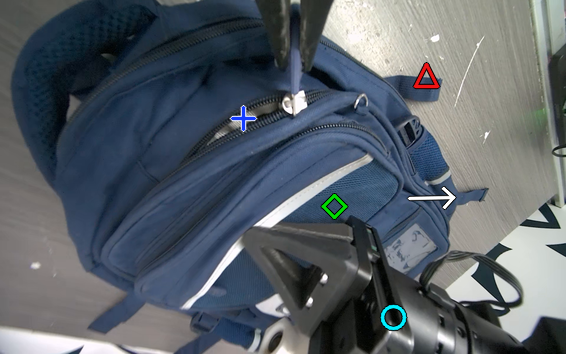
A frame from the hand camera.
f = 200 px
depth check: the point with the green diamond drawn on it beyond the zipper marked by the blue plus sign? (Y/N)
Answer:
Y
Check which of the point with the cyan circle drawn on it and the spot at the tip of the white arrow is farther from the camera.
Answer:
The spot at the tip of the white arrow is more distant.
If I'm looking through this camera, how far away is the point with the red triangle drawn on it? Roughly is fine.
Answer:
It's roughly 10 inches from the lens.
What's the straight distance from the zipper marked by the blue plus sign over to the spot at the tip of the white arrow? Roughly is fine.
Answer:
About 10 inches.
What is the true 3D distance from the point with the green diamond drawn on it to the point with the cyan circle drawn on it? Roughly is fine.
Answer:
The distance is about 3 inches.
